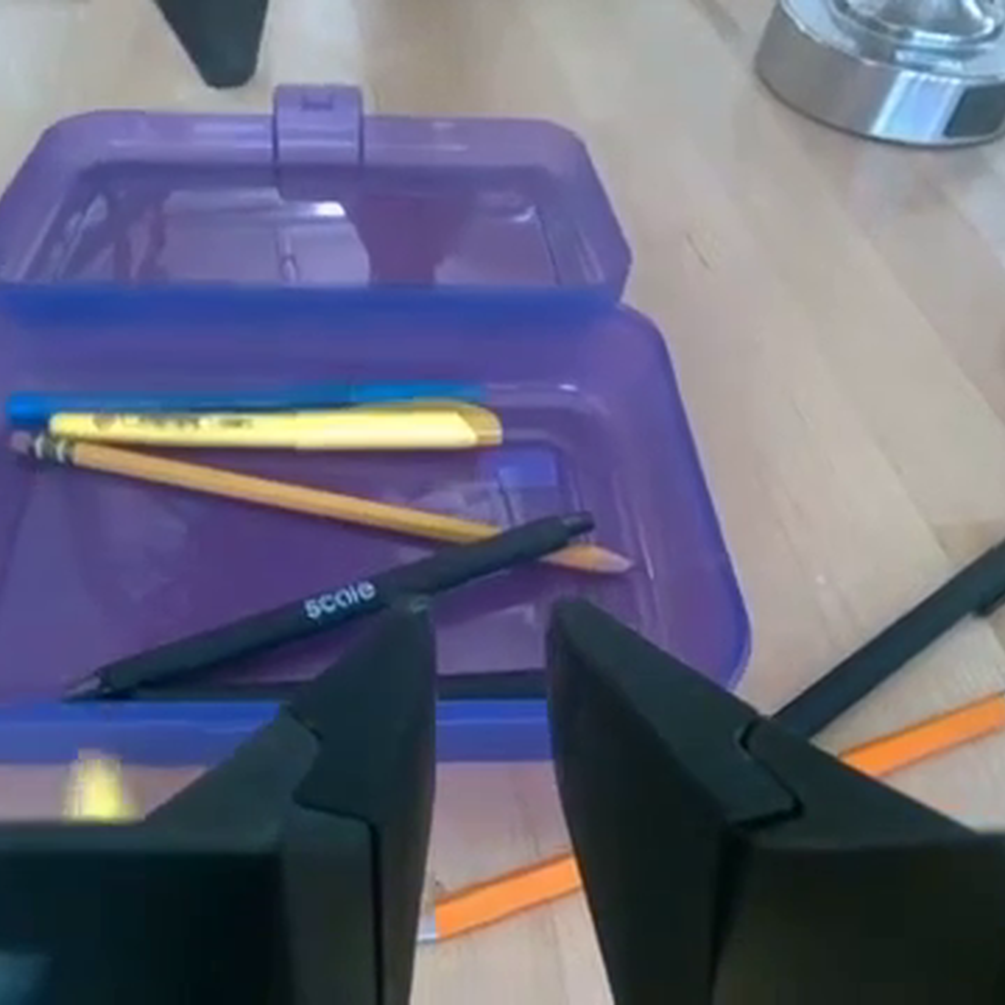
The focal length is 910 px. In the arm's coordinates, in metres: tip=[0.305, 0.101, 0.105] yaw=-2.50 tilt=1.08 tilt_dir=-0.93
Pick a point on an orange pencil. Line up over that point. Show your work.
Orange pencil: pixel (545, 880)
Going straight down, the gripper lands at: (463, 928)
Offset right in the image ≈ 0.019 m
Offset up in the image ≈ 0.010 m
Image right, in the arm's axes = (cos(yaw), sin(yaw)) = (cos(-2.50), sin(-2.50)) = (-0.801, -0.598)
Image up, in the arm's axes = (-sin(yaw), cos(yaw)) = (0.598, -0.801)
Move = offset right * image right + offset up * image up = 0.019 * (-0.801, -0.598) + 0.010 * (0.598, -0.801) = (-0.009, -0.019) m
Goal = tip + move = (0.305, 0.101) + (-0.009, -0.019) = (0.296, 0.082) m
Distance to move = sqrt((-0.009)^2 + (-0.019)^2) = 0.021 m
Lined up to begin with (within 0.02 m)? 0.021 >= 0.02, so no
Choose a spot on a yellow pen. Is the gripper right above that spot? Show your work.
Yellow pen: pixel (442, 428)
Going straight down, the gripper lands at: (463, 928)
Offset right in the image ≈ -0.002 m
Offset up in the image ≈ 0.140 m
Image right, in the arm's axes = (cos(yaw), sin(yaw)) = (cos(-2.50), sin(-2.50)) = (-0.801, -0.598)
Image up, in the arm's axes = (-sin(yaw), cos(yaw)) = (0.598, -0.801)
Move = offset right * image right + offset up * image up = -0.002 * (-0.801, -0.598) + 0.140 * (0.598, -0.801) = (0.085, -0.111) m
Goal = tip + move = (0.305, 0.101) + (0.085, -0.111) = (0.390, -0.010) m
Distance to move = sqrt(0.085^2 + (-0.111)^2) = 0.140 m
Lined up (within 0.02 m)? 0.140 >= 0.02, so no
